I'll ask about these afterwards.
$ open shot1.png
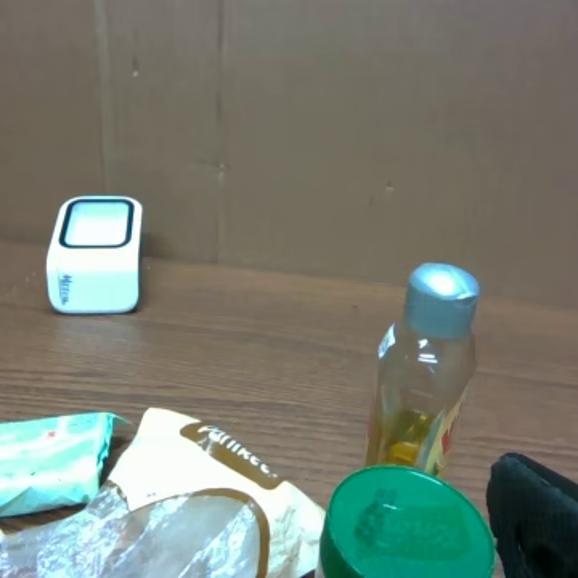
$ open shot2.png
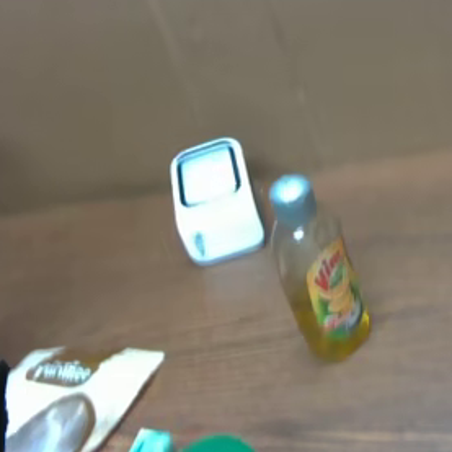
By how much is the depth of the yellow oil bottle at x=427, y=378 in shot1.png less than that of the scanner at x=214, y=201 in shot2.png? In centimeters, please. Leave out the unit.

34.8

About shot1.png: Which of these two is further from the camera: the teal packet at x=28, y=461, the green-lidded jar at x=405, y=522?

teal packet

